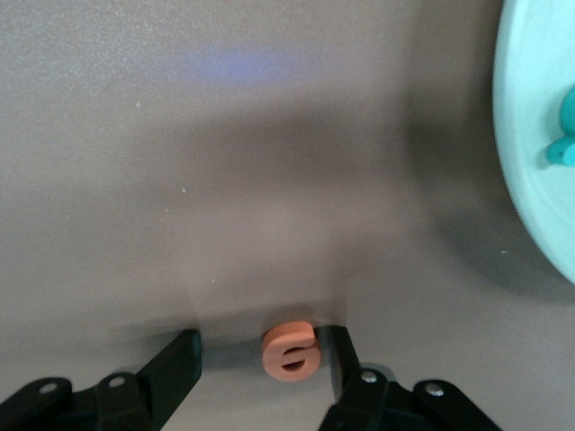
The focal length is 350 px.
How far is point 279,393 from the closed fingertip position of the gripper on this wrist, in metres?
0.025

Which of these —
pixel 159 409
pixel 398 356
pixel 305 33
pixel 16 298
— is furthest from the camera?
pixel 398 356

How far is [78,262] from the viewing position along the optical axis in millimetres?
134

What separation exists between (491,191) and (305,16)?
0.095m

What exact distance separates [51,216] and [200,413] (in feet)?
0.365

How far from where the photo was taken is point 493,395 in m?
0.175

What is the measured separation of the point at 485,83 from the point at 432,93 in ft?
0.063

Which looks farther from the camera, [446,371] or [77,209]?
[446,371]

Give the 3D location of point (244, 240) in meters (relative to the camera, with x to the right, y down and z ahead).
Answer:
(-0.018, 0.009, 0.136)

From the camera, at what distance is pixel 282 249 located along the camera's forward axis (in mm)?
138

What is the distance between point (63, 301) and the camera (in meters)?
0.139

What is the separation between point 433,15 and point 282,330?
0.427 ft

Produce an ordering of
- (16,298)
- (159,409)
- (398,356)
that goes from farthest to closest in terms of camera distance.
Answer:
(398,356) > (16,298) > (159,409)

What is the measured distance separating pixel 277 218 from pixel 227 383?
0.085 m

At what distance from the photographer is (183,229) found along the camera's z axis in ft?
0.434

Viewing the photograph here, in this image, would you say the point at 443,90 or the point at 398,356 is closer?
the point at 443,90

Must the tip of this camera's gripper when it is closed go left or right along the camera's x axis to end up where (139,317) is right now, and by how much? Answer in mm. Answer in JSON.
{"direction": "left", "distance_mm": 52}

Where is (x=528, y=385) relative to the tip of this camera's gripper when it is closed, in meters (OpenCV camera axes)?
(0.132, 0.026, 0.011)

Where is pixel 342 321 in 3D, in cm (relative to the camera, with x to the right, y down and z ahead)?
(2.3, 4.6, 15.3)

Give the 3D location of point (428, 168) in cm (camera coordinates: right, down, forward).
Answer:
(5.2, -1.8, 13.0)

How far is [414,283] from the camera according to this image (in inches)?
5.82

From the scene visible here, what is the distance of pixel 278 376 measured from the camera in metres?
0.151

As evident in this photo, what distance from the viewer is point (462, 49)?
117 mm

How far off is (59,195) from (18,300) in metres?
0.050

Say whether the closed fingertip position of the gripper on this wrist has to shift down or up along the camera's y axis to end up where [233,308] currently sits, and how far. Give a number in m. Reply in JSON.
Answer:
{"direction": "up", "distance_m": 0.021}

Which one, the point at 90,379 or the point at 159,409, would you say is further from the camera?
the point at 90,379

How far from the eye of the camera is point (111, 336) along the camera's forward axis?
146 millimetres
